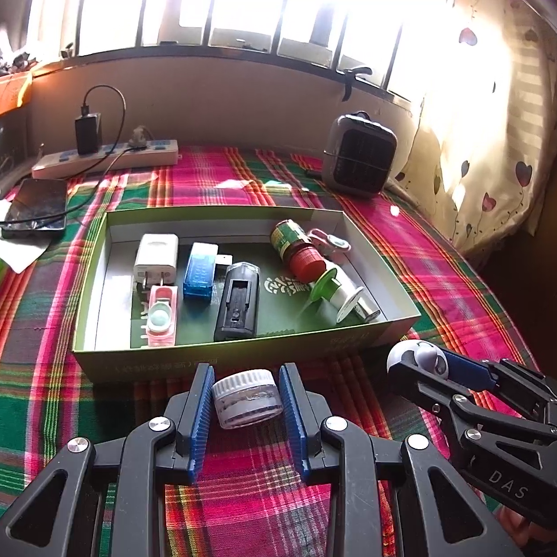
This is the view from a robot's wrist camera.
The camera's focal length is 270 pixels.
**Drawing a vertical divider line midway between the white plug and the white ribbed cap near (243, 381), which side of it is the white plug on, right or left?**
left

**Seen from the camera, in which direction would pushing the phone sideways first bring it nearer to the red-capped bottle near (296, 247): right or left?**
right

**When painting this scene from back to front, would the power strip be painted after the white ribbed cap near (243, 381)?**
no

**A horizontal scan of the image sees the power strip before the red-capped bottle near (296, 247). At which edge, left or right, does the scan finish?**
right

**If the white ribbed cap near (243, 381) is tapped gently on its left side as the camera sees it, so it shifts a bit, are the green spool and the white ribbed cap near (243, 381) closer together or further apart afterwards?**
closer together

